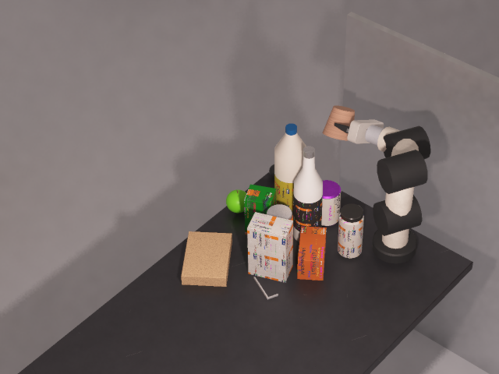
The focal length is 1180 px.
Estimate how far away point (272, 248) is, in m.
3.00
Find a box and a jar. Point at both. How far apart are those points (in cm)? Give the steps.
Box: pixel (207, 259), depth ~ 308.8 cm
Jar: pixel (350, 231), depth ~ 305.1 cm
Gap in the image plane ~ 38.0 cm
Depth gap = 308.8 - 305.1 = 3.7 cm
Straight-line distance = sqrt(gap in the image plane**2 + depth gap**2) = sqrt(38.0**2 + 3.7**2) = 38.2 cm
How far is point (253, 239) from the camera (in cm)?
299.7
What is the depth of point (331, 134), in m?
3.24
